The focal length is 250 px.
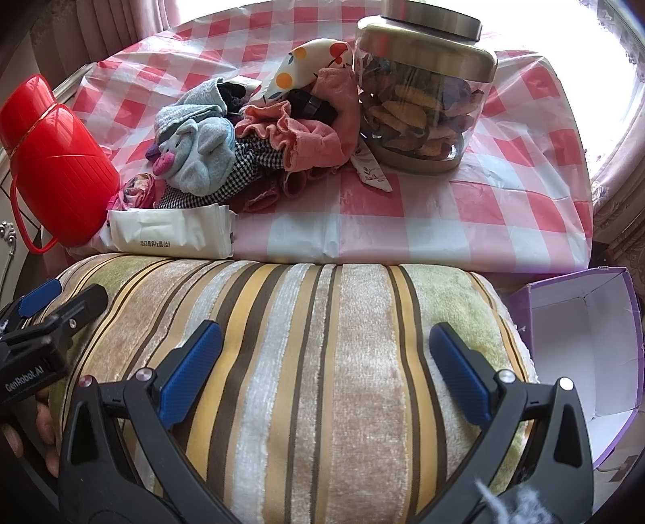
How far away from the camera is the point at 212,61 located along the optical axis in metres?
0.397

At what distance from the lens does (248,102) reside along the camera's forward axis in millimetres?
196

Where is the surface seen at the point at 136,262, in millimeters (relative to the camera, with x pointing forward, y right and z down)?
(156, -152, 9)

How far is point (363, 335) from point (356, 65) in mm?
223

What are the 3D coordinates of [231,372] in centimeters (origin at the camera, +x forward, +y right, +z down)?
(9.7, -4.3, 5.4)

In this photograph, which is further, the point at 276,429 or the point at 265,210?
the point at 265,210

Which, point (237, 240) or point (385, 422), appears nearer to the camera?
point (385, 422)

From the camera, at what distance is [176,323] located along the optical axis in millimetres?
114

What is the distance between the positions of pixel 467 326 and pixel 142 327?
0.179 m

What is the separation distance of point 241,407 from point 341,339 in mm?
56

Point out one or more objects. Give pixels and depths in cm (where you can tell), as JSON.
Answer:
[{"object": "open purple box", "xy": [585, 343]}, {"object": "grey pig plush", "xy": [198, 157], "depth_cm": 17.5}, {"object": "tall red thermos jug", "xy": [53, 161]}, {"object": "glass jar", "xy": [423, 101]}, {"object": "checked tablecloth", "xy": [484, 202], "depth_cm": 21.4}, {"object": "striped velvet cushion", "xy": [315, 395], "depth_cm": 8.9}]

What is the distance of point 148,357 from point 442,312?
0.524 ft

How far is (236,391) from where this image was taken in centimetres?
8.8

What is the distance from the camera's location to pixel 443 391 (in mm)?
85

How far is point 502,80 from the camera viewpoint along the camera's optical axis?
248mm

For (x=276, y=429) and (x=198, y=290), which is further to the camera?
(x=198, y=290)

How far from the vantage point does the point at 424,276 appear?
0.152 metres

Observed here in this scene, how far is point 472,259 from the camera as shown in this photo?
18.6cm
